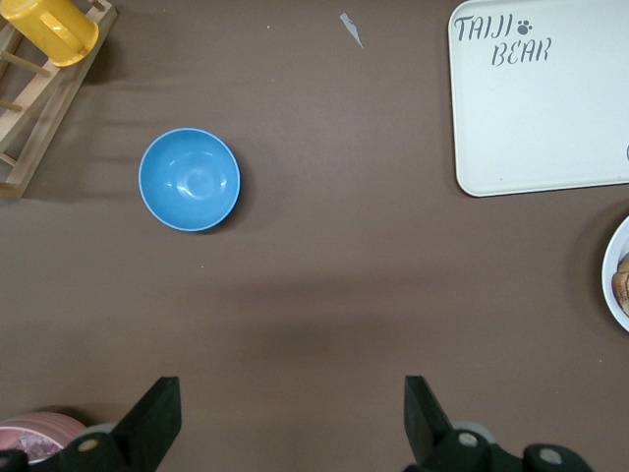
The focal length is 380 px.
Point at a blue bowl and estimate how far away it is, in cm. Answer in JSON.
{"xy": [189, 177], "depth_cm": 53.7}
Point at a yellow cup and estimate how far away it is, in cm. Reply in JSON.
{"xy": [53, 25], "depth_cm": 43.0}
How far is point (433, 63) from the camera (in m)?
0.527
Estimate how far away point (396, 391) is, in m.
0.578
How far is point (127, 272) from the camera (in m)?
0.564
